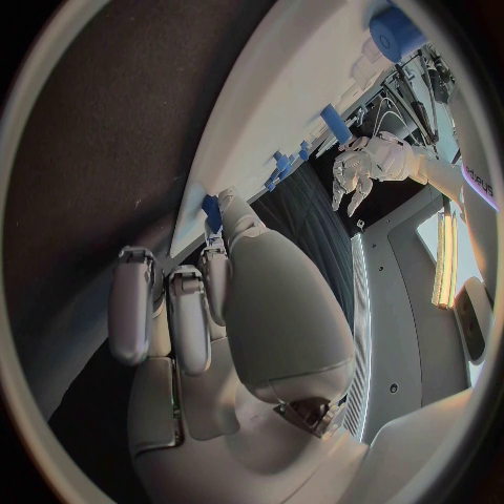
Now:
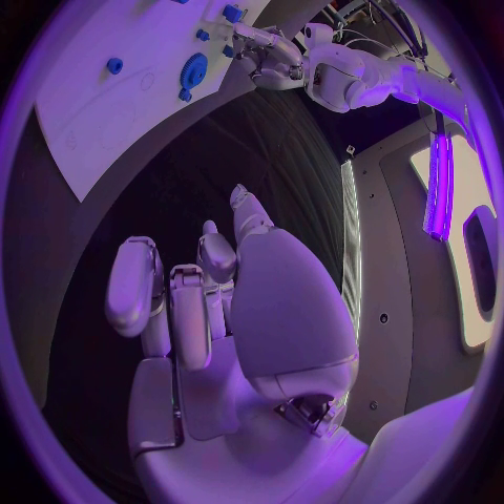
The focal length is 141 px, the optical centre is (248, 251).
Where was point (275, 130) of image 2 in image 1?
[299, 207]
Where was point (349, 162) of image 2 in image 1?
[358, 235]
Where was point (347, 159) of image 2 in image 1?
[356, 232]
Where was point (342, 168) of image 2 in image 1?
[352, 241]
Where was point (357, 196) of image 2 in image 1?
[367, 269]
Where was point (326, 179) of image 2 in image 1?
[339, 253]
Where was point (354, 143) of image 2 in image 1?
[364, 218]
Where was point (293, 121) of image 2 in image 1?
[313, 198]
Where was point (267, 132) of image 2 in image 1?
[293, 209]
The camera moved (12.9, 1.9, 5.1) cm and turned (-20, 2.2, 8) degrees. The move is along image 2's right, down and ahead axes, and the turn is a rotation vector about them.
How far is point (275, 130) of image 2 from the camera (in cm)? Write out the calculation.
In image 1: (299, 207)
Lens distortion: too large to triangulate
Estimated depth ≈ 101.2 cm
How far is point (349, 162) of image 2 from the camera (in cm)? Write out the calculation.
In image 1: (358, 235)
Lens distortion: too large to triangulate
Estimated depth ≈ 239.4 cm
